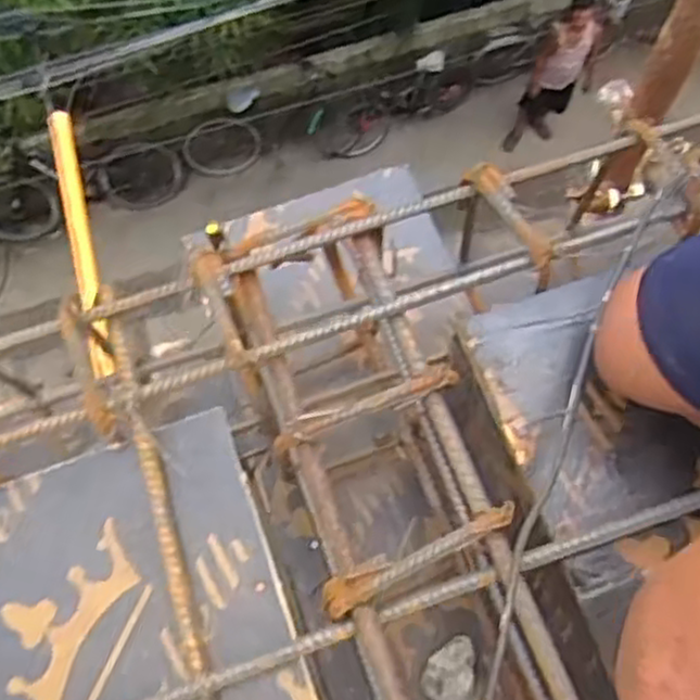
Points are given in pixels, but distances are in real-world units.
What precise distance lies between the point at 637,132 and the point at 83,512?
0.58m

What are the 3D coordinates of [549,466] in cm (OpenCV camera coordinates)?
(15.8, 9.1, 63.7)

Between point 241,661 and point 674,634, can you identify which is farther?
point 241,661

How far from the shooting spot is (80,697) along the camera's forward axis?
1.925 ft

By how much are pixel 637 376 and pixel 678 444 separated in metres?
0.12

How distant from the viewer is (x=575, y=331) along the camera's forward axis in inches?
26.44

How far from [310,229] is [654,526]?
1.189 ft

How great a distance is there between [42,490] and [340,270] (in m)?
0.39

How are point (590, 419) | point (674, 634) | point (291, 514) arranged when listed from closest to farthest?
point (674, 634) < point (590, 419) < point (291, 514)

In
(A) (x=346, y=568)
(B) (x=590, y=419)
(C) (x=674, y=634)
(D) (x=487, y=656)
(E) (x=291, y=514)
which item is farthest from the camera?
(E) (x=291, y=514)

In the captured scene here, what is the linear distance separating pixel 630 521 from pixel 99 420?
1.352 feet

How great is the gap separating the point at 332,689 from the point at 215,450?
313 millimetres

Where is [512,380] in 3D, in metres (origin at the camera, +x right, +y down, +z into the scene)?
(0.135, 0.024, 0.661)

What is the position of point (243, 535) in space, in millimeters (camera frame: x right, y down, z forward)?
(-83, 143, 632)

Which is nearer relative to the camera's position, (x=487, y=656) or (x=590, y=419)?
(x=590, y=419)

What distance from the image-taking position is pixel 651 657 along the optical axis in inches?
10.40

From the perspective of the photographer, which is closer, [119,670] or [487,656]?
[119,670]

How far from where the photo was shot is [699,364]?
50.4 cm

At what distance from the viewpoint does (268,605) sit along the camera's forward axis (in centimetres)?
61.3

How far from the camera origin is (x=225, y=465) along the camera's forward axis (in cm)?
64.9

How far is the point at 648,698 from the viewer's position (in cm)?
26.3

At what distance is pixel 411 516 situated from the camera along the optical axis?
0.90 metres

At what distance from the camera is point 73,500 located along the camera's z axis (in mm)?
640
